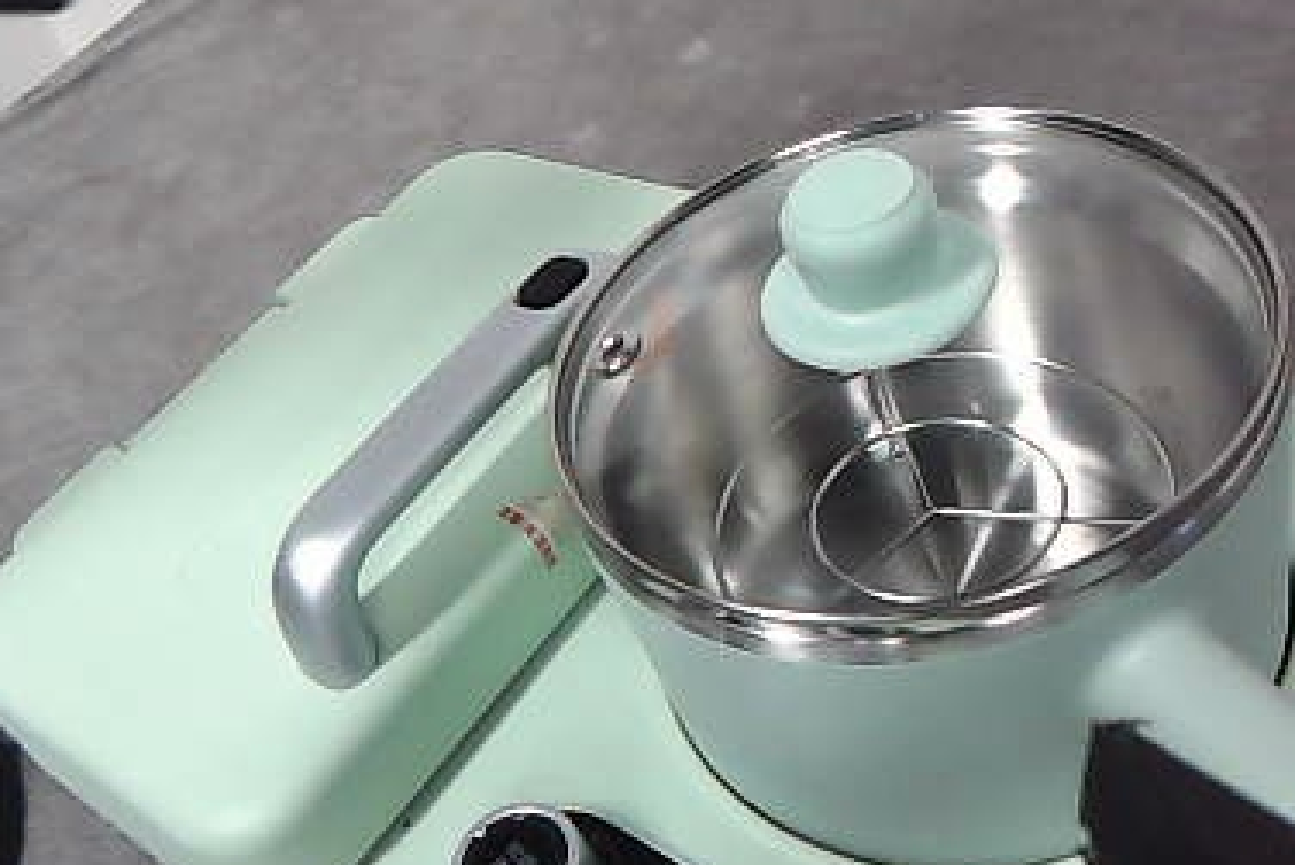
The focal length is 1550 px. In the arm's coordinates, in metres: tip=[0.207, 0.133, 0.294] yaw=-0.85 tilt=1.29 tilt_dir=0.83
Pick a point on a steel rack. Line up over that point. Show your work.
Steel rack: pixel (938, 480)
Spot straight below the gripper: below the image
Offset right in the image ~ 0.035 m
Offset up in the image ~ 0.186 m
Image right, in the arm's axes = (cos(yaw), sin(yaw)) = (cos(-0.85), sin(-0.85)) = (0.660, -0.751)
Image up, in the arm's axes = (-sin(yaw), cos(yaw)) = (0.751, 0.660)
Move = offset right * image right + offset up * image up = 0.035 * (0.660, -0.751) + 0.186 * (0.751, 0.660) = (0.163, 0.096) m
New position = tip + move = (0.207, 0.133) + (0.163, 0.096) = (0.370, 0.229) m
Length of the move = sqrt(0.163**2 + 0.096**2) = 0.189 m
Lined up before the move (within 0.02 m)? 0.189 >= 0.02, so no
